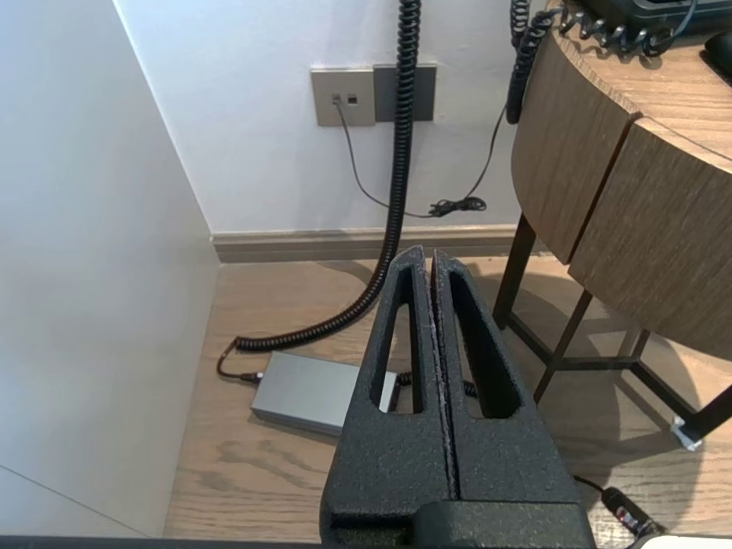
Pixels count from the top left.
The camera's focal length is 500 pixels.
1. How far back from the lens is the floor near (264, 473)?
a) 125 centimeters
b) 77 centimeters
b) 77 centimeters
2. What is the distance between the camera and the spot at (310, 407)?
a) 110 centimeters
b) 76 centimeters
b) 76 centimeters
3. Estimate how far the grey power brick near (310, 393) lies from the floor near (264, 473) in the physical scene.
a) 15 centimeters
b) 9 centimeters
a) 15 centimeters
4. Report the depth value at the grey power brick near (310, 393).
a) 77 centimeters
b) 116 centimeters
a) 77 centimeters
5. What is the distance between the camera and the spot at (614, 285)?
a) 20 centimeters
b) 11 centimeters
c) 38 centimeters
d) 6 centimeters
c) 38 centimeters
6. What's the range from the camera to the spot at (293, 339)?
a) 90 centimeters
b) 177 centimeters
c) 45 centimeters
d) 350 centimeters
a) 90 centimeters
